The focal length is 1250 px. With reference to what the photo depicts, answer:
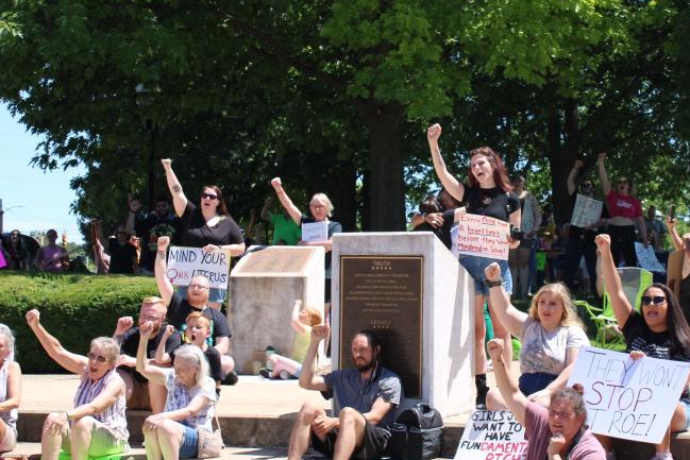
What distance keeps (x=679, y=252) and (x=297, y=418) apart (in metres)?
4.85

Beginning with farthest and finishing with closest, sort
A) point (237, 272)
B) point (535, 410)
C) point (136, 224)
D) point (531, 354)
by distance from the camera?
point (136, 224)
point (237, 272)
point (531, 354)
point (535, 410)

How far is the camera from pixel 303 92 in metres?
25.6

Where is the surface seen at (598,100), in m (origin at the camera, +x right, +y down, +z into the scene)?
(5.87, -3.01, 28.70)

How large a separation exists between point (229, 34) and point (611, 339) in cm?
1112

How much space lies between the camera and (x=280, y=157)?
27874 mm

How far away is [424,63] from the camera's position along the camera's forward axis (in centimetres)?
2116

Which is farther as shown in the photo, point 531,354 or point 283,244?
point 283,244

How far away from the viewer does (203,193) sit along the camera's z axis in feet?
43.9

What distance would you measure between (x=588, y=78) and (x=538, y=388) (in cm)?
1950

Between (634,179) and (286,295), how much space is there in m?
21.4

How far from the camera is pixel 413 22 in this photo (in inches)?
820

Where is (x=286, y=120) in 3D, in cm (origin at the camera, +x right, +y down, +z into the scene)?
(-121, -228, 2605)

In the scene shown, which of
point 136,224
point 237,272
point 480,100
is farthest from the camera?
point 480,100

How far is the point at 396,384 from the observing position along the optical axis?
9529mm

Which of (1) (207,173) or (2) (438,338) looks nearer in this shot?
(2) (438,338)

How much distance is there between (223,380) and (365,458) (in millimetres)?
3715

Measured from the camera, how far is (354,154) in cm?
2751

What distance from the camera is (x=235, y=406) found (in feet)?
36.5

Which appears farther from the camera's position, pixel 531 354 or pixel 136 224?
pixel 136 224

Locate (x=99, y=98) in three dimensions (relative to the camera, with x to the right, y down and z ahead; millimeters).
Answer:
(-4493, -2414, 23124)

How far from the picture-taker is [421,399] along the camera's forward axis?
9783mm

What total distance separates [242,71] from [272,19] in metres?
1.92
